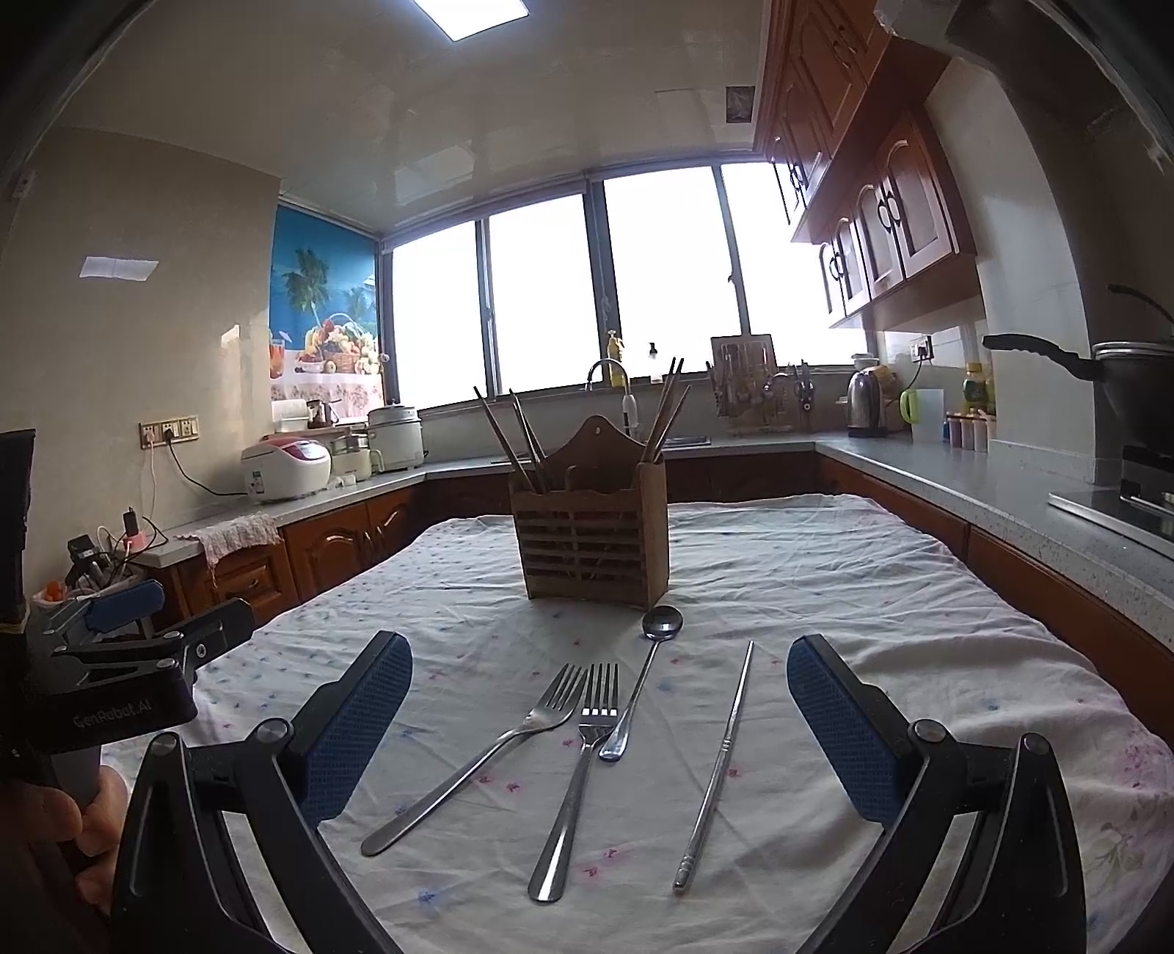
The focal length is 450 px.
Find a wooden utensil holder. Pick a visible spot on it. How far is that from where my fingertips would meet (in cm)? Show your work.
Where the fingertips would meet: at (600, 627), depth ≈ 12.9 cm
Wooden utensil holder: at (585, 544), depth ≈ 43.8 cm
Ahead = object depth - fingertip depth = 43.8 - 12.9 = 30.9 cm
Right of the fingertips ≈ -1.2 cm
Down from the fingertips ≈ 0.4 cm
Total distance = √(ahead² + right² + down²) = √(30.9² + (-1.2)² + 0.4²) = 30.9 cm
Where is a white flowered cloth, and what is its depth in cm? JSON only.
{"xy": [772, 571], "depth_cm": 46.8}
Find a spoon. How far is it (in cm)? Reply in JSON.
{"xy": [662, 624], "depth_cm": 36.4}
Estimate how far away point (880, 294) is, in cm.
112.1
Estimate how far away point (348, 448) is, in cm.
160.8
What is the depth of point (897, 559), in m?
0.416
